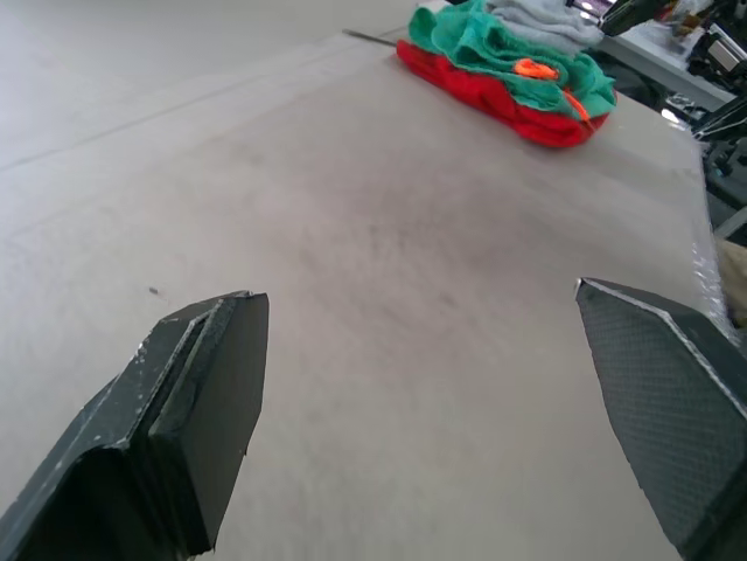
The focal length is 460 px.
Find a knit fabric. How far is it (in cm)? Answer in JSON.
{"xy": [558, 131], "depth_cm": 38.4}
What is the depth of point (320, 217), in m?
0.236
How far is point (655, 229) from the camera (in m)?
0.363
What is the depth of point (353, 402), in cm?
17.0
